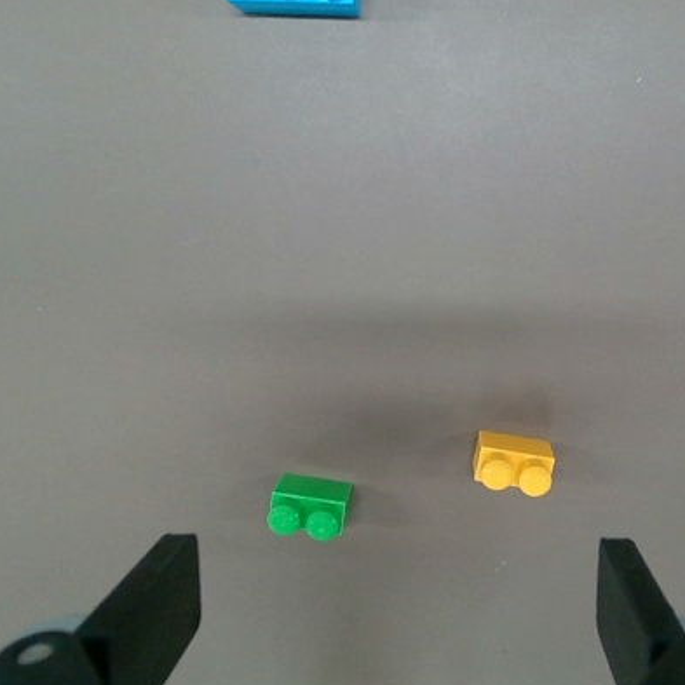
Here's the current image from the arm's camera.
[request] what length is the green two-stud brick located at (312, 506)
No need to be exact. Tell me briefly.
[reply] Probably 6 cm.
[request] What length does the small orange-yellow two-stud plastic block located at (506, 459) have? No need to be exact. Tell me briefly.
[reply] Roughly 6 cm at its longest.
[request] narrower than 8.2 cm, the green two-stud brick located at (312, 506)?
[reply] Yes
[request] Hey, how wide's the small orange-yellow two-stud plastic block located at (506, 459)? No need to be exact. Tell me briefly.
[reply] Best guess: 4 cm.
